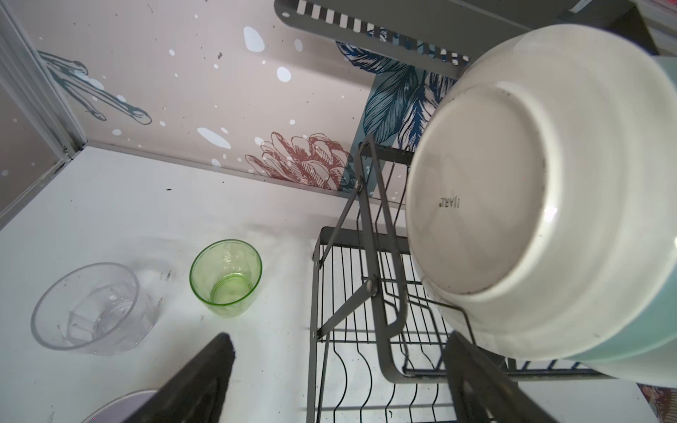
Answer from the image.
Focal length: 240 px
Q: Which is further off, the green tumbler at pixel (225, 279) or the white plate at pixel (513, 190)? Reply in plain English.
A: Of the green tumbler at pixel (225, 279) and the white plate at pixel (513, 190), the camera is farther from the green tumbler.
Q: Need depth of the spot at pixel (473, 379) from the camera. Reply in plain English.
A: The z-distance from the camera to the spot at pixel (473, 379) is 7.4 cm.
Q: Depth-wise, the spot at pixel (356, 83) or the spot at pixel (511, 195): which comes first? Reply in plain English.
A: In the depth comparison of the spot at pixel (356, 83) and the spot at pixel (511, 195), the closer one is the spot at pixel (511, 195).
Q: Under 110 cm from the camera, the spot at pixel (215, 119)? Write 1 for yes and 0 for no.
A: 1
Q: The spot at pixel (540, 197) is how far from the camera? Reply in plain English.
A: The spot at pixel (540, 197) appears at a camera distance of 11.8 cm.
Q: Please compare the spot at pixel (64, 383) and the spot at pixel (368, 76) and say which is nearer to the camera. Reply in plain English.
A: Depth-wise, of the spot at pixel (64, 383) and the spot at pixel (368, 76), the nearer is the spot at pixel (64, 383).
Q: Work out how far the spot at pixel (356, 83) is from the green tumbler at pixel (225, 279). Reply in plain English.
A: The estimated distance from the green tumbler at pixel (225, 279) to the spot at pixel (356, 83) is 37.6 cm.
